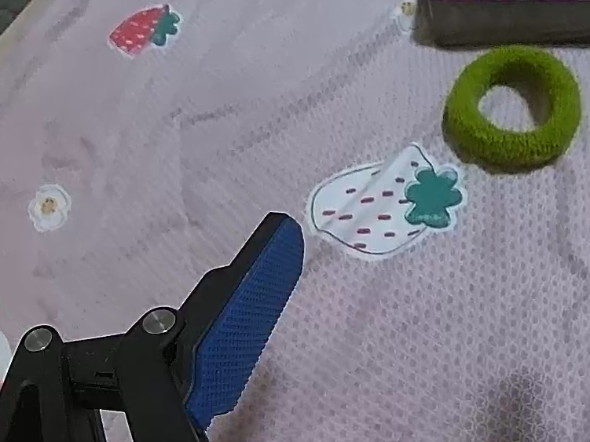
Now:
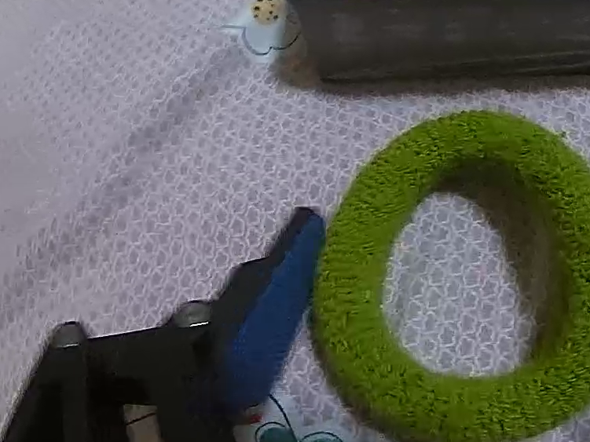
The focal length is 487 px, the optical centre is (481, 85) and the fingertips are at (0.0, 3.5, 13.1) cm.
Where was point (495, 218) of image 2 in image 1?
[523, 94]
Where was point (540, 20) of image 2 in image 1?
[547, 13]
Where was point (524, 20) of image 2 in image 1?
[540, 13]
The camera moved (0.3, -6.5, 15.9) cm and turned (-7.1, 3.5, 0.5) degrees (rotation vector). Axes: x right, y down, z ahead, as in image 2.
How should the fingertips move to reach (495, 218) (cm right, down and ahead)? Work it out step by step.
In image 1: (523, 94)
Lens distortion: small
Corrected for the turn = (523, 94) rotated by (7.1, -3.5, -0.5) degrees = (493, 33)
Parallax in y = 33 − 218 = -185 px
Pixels from centre = 33 − 85 = -52 px
Depth = (focal length × move down − pixels from centre × move ahead) / parallax = (487 × (-6.5) − (-52) × 15.9) / (-185) = (-3165.5 − (-826.8)) / (-185) = -2338.7 / (-185) = 12.6 cm
Right of the camera = (x − centre x) × depth / focal length = (495 − 481) × 12.6 / 487 = 0.4 cm
Down from the camera = (y − centre y) × depth / focal length = (218 − 85) × 12.6 / 487 = 3.4 cm
Offset = (right, down, depth) − fingertips = (0.4, 3.4, 12.6) − (0.0, 3.5, 13.1) = (0.4, -0.1, -0.5) cm
Between the fingers? yes
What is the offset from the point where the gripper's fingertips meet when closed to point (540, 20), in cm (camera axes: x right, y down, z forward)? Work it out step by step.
In image 1: (547, 13)
Lens distortion: small
Corrected for the turn = (547, 13) rotated by (7.1, -3.5, -0.5) degrees = (517, -50)
Parallax in y = -50 − 20 = -70 px
Pixels from centre = -50 − 85 = -135 px
Depth = (focal length × move down − pixels from centre × move ahead) / parallax = (487 × (-6.5) − (-135) × 15.9) / (-70) = (-3165.5 − (-2146.5)) / (-70) = -1019 / (-70) = 14.6 cm
Right of the camera = (x − centre x) × depth / focal length = (540 − 481) × 14.6 / 487 = 1.8 cm
Down from the camera = (y − centre y) × depth / focal length = (20 − 85) × 14.6 / 487 = -1.9 cm
Offset = (right, down, depth) − fingertips = (1.8, -1.9, 14.6) − (0.0, 3.5, 13.1) = (1.8, -5.4, 1.5) cm
Between the fingers? no
